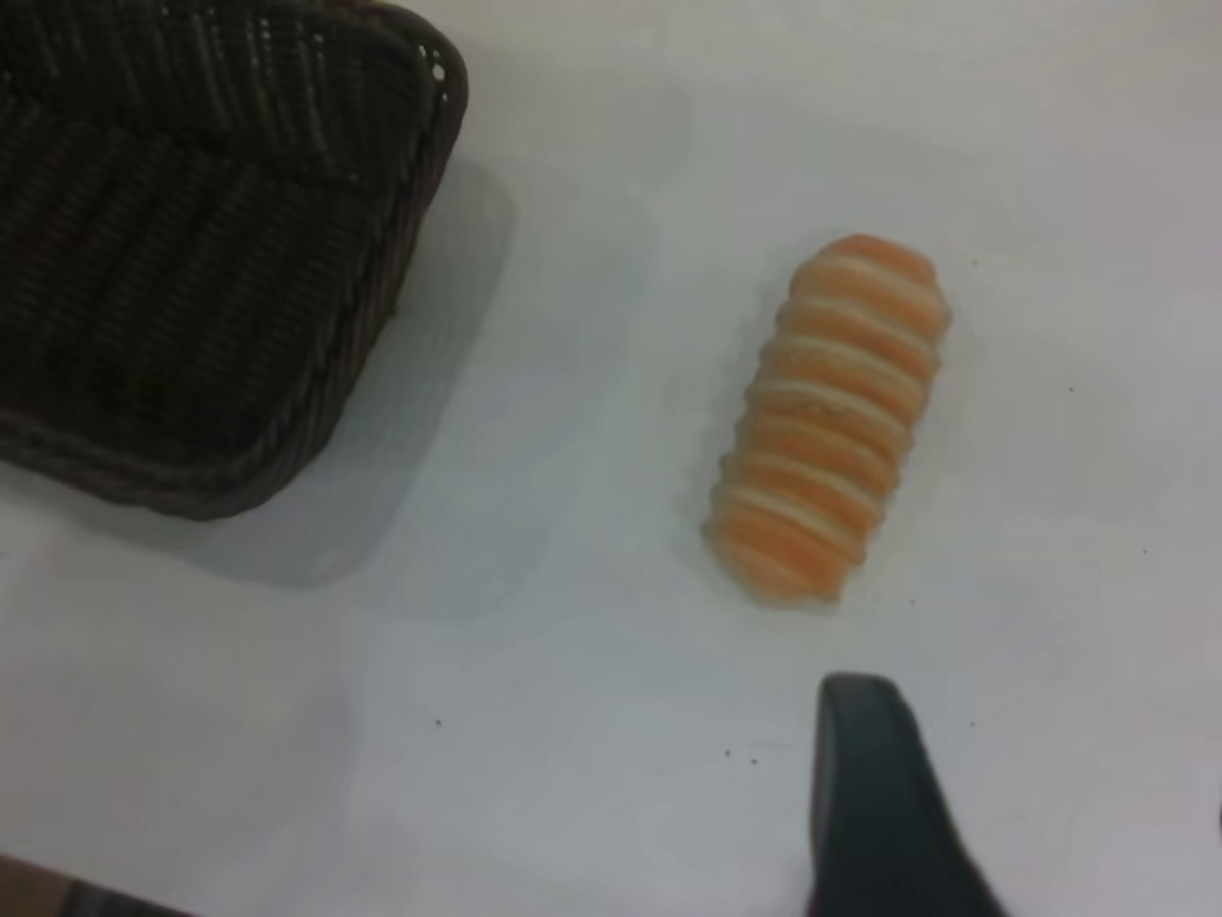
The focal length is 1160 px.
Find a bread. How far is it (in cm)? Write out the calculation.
Location: (831, 446)
Edge pixels: (763, 601), (891, 243)
Apparent size = √((891 - 763)² + (601 - 243)²) = 380 px
Real size ≈ 14.6 cm
Distance from the camera = focal length · real size / apparent size = 1160 · 14.6 / 380 = 44.6 cm
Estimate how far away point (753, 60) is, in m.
0.521
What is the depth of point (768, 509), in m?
0.403
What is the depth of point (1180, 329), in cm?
45.8
